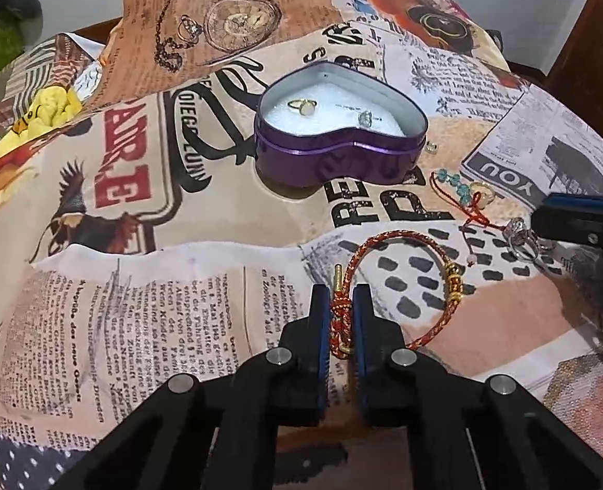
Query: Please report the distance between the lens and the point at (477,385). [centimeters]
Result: 6.7 centimeters or so.
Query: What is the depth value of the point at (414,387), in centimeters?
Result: Looks like 7.1 centimeters.
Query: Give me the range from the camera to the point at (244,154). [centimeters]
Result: 20.0 centimeters, roughly.
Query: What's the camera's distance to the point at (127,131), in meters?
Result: Approximately 0.202 meters.
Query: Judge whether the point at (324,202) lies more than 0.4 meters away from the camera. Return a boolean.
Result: False
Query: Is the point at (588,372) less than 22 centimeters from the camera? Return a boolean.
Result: True
